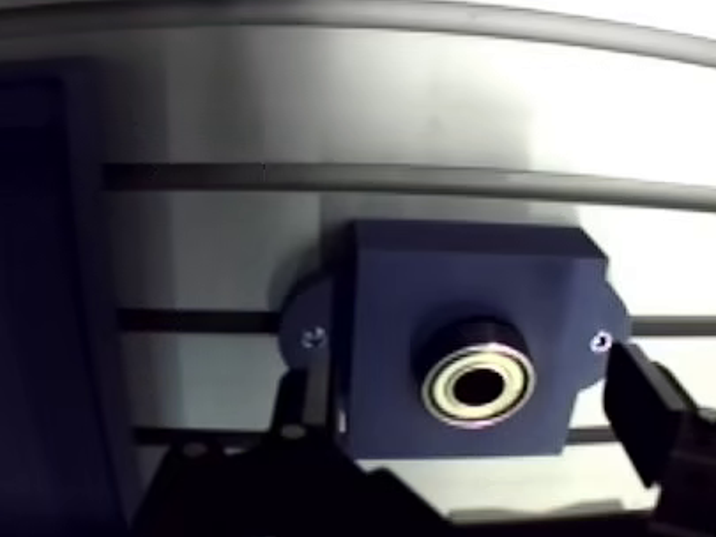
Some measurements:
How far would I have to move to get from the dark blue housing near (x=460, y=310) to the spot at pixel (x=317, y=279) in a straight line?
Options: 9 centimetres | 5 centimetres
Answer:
5 centimetres
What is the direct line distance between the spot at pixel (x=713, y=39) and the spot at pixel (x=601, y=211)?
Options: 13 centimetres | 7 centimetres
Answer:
7 centimetres
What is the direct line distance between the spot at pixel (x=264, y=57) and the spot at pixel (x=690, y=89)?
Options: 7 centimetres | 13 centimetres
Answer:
13 centimetres
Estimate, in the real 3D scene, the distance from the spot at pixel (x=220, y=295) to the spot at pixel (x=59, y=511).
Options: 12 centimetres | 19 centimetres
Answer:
12 centimetres
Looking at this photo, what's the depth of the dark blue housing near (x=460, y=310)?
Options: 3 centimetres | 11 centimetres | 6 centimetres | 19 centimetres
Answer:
19 centimetres
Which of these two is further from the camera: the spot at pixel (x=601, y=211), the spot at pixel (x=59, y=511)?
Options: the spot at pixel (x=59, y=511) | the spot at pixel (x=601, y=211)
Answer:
the spot at pixel (x=59, y=511)
